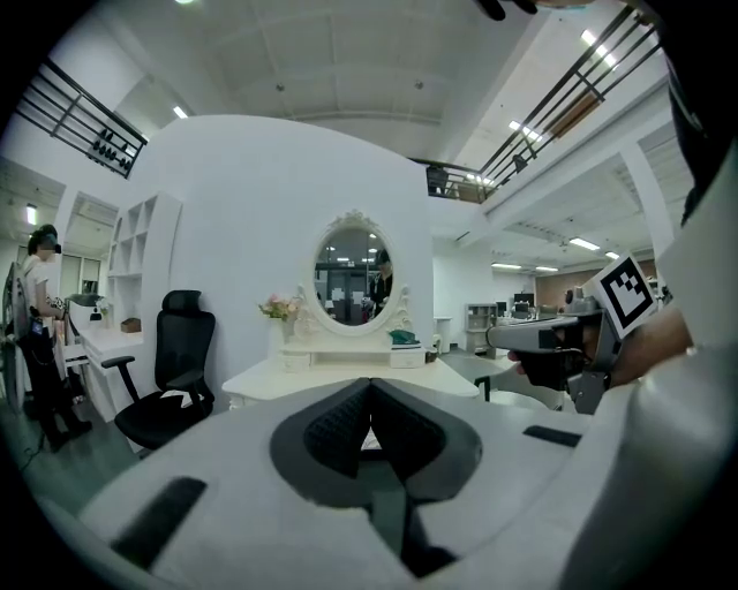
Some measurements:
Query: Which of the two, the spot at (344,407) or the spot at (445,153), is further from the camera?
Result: spot at (445,153)
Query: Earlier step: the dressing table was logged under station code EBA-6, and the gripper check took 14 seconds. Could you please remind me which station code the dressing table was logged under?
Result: EBA-6
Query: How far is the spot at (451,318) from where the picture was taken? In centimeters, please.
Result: 412.8
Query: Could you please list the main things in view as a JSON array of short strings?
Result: ["oval mirror", "white dressing table", "flowers", "black office chair", "white shelf unit", "black and white square marker", "gripper", "railings", "ceiling lights"]
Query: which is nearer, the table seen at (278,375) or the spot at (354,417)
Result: spot at (354,417)
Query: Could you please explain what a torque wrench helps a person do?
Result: It helps a person tighten a bolt or nut to a chosen torque.
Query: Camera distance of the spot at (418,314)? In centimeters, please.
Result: 98.3
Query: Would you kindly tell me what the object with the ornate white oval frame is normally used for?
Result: Seeing one's reflection
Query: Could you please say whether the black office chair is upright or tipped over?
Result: The black office chair is upright.
